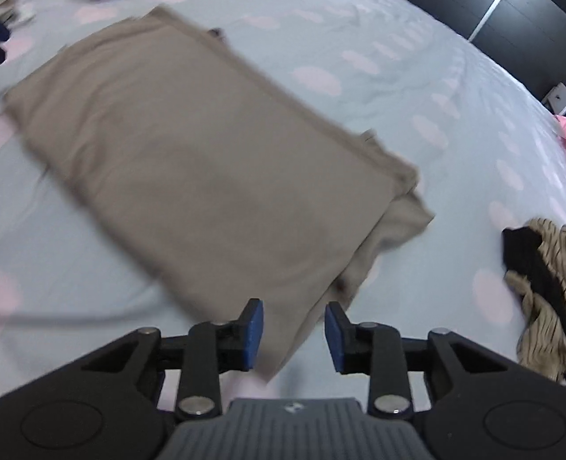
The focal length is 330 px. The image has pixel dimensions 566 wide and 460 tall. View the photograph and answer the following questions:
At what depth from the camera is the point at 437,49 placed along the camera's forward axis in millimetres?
779

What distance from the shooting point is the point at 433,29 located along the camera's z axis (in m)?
0.94

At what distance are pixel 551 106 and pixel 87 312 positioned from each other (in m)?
2.09

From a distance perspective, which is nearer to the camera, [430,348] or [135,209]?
[430,348]

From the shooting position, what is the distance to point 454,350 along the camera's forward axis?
0.255ft

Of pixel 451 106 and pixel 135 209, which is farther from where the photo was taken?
pixel 451 106

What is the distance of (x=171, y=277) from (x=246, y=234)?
6.5 cm

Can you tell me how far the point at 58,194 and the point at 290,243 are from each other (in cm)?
19.0

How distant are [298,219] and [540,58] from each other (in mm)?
2309

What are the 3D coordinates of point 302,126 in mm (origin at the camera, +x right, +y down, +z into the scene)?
(20, -111, 347)

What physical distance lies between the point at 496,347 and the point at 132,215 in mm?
355

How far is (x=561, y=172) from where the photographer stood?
668mm

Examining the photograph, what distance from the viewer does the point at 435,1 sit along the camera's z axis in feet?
5.49

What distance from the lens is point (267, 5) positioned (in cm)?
53.8

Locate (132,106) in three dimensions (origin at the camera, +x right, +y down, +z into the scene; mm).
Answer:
(-143, -116, 278)

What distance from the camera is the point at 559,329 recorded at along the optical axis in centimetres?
27.5

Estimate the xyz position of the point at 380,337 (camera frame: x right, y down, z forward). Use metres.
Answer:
(0.027, 0.030, 0.087)

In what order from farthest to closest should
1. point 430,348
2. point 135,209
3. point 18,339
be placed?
1. point 135,209
2. point 18,339
3. point 430,348

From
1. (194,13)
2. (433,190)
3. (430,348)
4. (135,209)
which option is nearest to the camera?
(430,348)

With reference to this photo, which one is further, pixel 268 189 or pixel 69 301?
pixel 268 189

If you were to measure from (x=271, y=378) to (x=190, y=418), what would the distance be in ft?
0.52

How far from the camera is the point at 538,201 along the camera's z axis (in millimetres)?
492

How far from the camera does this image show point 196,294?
214 mm
